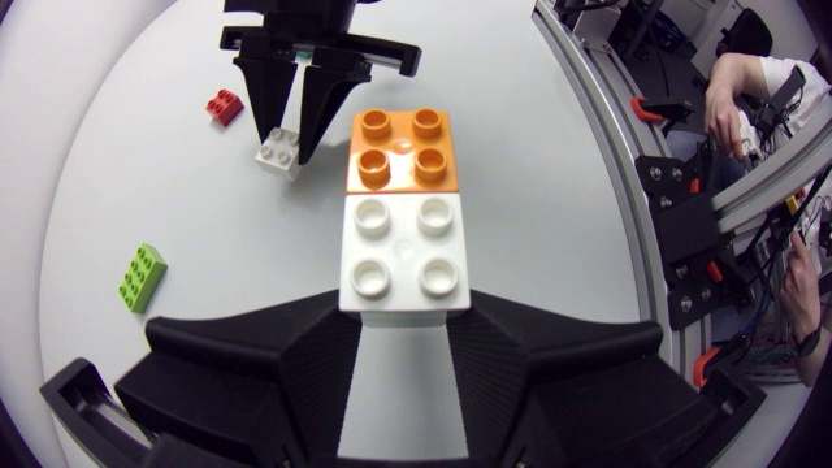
Side to side, the width of the small white brick at (403,248) is about 3 centimetres.
The direct distance between the small white brick at (403,248) and the orange brick at (403,163) works out to 3 centimetres.
The scene depth at the small white brick at (403,248) is 7 centimetres.
